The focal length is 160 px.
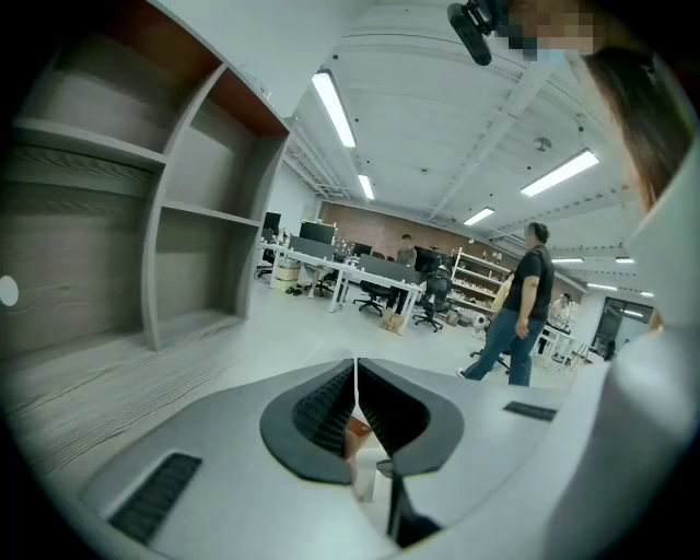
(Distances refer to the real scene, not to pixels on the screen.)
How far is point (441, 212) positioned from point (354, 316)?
3616 mm

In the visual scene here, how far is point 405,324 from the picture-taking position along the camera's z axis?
7.617 feet

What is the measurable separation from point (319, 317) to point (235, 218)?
2059 mm

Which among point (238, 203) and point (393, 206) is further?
point (393, 206)

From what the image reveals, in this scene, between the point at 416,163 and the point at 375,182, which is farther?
the point at 375,182

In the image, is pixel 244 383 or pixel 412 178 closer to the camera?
pixel 244 383

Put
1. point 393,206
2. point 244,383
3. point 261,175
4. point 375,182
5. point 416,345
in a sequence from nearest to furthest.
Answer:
point 244,383
point 261,175
point 416,345
point 375,182
point 393,206

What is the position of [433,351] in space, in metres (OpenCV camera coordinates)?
(1.160, 1.025, 2.054)

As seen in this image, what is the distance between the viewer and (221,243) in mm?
408

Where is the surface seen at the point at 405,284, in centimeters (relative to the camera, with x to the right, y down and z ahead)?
(74.7, 8.7, 219.3)

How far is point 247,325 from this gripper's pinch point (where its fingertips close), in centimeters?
42.5

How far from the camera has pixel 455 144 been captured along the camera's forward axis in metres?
1.697

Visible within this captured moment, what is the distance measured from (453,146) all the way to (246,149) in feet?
8.842

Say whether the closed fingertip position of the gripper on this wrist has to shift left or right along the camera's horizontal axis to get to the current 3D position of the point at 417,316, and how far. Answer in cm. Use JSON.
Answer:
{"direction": "right", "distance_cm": 137.4}

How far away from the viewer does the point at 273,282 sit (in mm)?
2809

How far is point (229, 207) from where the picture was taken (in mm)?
389

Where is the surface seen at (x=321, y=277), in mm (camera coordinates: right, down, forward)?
(-536, -25, 2928)

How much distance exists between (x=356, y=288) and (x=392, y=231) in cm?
190.0

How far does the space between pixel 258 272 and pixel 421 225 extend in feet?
13.992

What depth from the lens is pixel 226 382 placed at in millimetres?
218

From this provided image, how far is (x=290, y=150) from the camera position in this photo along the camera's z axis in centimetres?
291.6

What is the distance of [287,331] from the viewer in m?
0.443

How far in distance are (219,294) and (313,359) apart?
36.1 cm

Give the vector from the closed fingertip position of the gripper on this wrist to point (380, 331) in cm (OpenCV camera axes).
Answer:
(41.8, 72.4, 219.7)

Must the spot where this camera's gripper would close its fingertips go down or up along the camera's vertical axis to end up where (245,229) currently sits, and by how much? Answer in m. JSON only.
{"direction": "up", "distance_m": 0.191}

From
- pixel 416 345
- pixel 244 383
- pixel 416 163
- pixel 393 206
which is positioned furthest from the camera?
pixel 393 206

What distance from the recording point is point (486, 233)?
149.58 inches
